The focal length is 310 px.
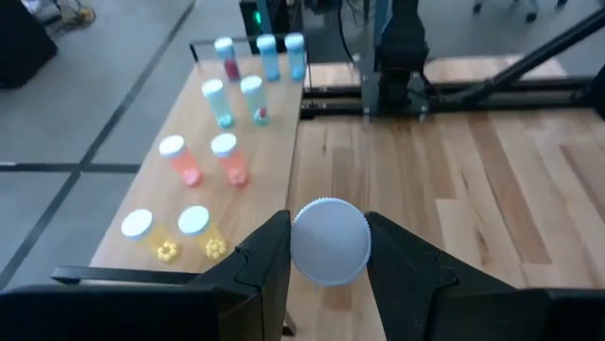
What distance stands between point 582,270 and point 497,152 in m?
0.209

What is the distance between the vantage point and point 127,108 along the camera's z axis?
85.51 inches

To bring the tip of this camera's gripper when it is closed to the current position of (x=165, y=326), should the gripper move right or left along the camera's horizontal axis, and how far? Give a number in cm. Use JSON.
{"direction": "left", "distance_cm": 2.6}

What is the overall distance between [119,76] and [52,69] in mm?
760

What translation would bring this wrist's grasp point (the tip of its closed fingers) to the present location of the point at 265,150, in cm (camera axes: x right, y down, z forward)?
(-5.9, -4.8, 27.3)

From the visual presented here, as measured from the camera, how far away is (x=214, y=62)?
0.528 m

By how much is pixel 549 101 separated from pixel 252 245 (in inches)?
27.25

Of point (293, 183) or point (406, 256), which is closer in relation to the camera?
point (406, 256)

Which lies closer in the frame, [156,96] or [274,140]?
[274,140]

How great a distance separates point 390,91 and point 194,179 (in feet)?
1.314

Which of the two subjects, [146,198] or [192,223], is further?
[146,198]

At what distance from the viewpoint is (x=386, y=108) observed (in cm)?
59.1

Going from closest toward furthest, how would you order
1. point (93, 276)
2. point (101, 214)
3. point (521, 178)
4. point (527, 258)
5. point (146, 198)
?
point (93, 276)
point (146, 198)
point (527, 258)
point (521, 178)
point (101, 214)

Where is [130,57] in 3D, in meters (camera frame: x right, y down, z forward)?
(-1.505, -1.002, 2.633)

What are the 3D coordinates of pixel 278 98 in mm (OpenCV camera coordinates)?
(-38, -107, 444)

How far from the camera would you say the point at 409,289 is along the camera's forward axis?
0.071m

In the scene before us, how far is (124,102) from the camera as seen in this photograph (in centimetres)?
221.8

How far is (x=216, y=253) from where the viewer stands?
11.70 inches

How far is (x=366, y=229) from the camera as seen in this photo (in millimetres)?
96

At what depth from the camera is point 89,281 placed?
30.1cm

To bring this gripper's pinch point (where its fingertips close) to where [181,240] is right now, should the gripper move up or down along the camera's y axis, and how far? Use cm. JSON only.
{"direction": "down", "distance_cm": 5.0}

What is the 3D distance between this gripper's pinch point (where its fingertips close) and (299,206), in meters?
0.390

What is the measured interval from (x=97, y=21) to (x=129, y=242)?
387.9 centimetres

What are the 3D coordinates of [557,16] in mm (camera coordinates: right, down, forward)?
(1885, -1165, 2263)

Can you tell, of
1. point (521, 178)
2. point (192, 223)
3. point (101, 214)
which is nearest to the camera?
point (192, 223)

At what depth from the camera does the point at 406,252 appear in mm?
74

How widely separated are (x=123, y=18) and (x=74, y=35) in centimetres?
49.6
